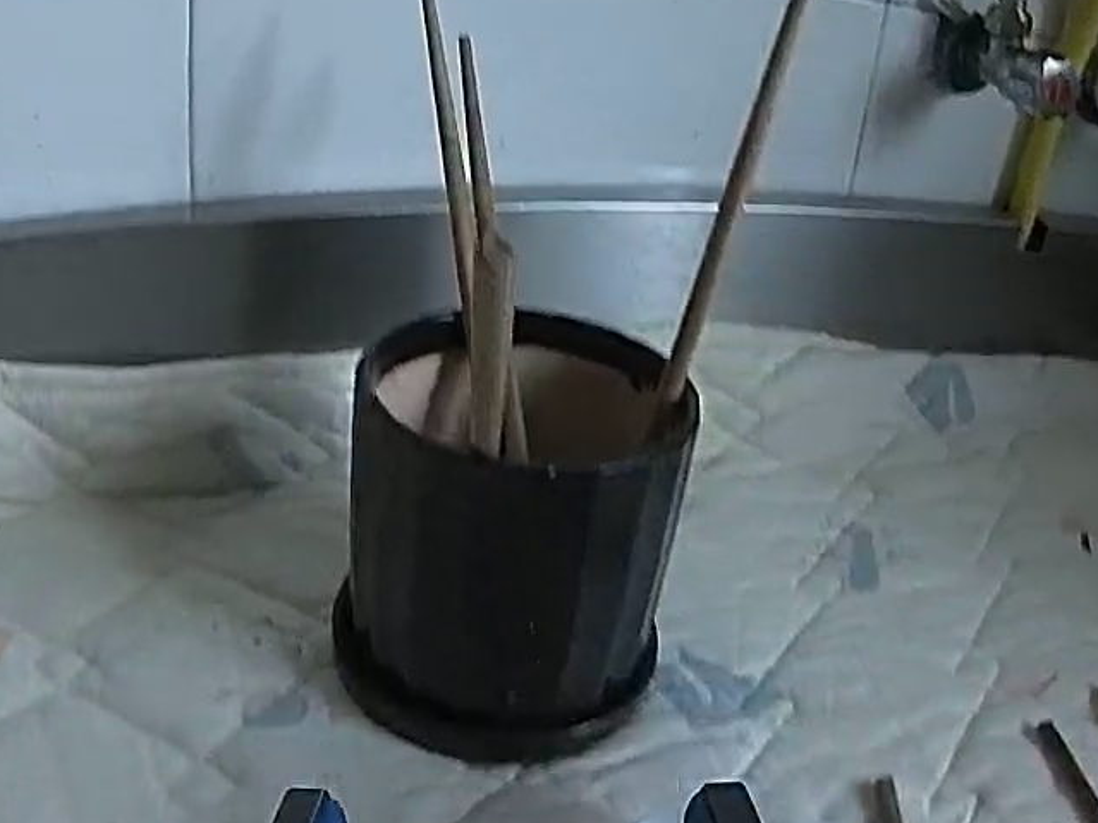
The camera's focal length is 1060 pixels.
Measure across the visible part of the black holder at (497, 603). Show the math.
Physical size ≈ 15.2 cm
Edges: (494, 760), (535, 314)
Size in pixels = √((535 - 494)² + (760 - 314)²) = 448 px
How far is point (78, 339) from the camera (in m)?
0.404
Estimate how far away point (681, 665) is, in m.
0.383
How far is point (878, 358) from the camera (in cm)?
52.7
